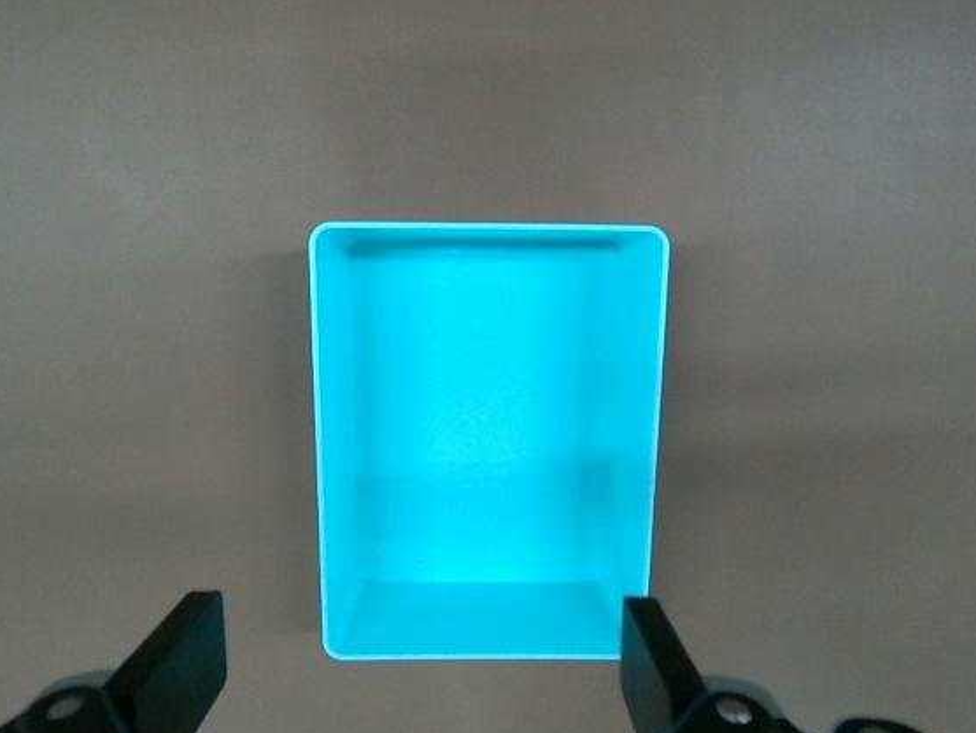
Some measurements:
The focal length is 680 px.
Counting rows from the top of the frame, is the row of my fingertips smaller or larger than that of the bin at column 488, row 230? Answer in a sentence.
The row number is larger for the fingertips.
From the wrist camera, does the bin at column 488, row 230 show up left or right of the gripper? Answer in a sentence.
Relative to the end effector, the bin at column 488, row 230 falls on the right.
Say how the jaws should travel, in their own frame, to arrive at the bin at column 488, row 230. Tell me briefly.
Move the gripper 24mm to the right, 117mm up and 343mm forward.
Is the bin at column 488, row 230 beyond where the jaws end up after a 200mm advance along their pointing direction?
yes
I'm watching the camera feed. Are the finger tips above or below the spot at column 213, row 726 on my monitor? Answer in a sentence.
The finger tips appear above the spot at column 213, row 726 in the image.
